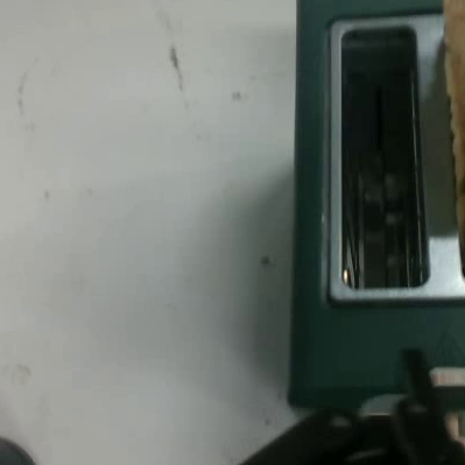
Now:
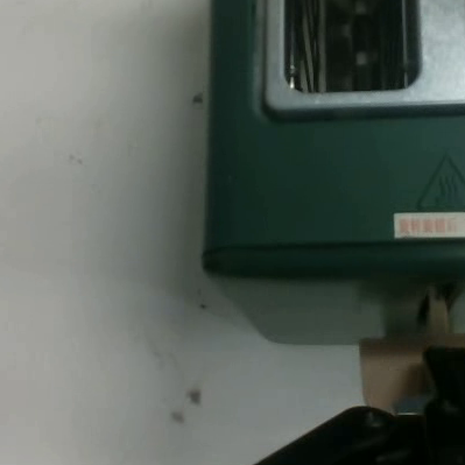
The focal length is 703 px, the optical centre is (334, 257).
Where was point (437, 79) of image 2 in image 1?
[440, 281]
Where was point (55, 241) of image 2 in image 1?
[151, 371]
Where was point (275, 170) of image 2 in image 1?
[336, 339]
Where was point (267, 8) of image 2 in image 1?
[330, 232]
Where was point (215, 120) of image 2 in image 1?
[296, 305]
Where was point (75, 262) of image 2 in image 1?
[166, 388]
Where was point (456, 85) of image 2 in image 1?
[453, 285]
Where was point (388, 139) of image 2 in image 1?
[409, 319]
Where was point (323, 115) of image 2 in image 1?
[366, 303]
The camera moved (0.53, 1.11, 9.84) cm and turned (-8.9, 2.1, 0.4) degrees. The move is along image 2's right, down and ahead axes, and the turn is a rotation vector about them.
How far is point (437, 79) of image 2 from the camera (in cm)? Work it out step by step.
Match in image 1: (440, 281)
Lens distortion: small
With the camera's turn undone = (440, 281) rotated by (8.9, -2.1, -0.4) degrees = (414, 171)
Shift in y = 171 − 79 = 92 px
Pixels from centre = 171 − 257 = -86 px
Depth = (focal length × move down − pixels from centre × move ahead) ÷ shift = (703 × 1.11 − (-86) × 9.84) ÷ 92 = (780.33 − (-846.24)) ÷ 92 = 1626.57 ÷ 92 = 17.7 cm
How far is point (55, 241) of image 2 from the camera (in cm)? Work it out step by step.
Match in image 1: (151, 371)
Lens distortion: small
With the camera's turn undone = (151, 371) rotated by (8.9, -2.1, -0.4) degrees = (126, 263)
Shift in x = 126 − 55 = 71 px
Pixels from centre = 126 − 334 = -208 px
Depth = (focal length × move right − pixels from centre × move ahead) ÷ shift = (703 × 0.53 − (-208) × 9.84) ÷ 71 = (372.59 − (-2046.72)) ÷ 71 = 2419.31 ÷ 71 = 34.1 cm
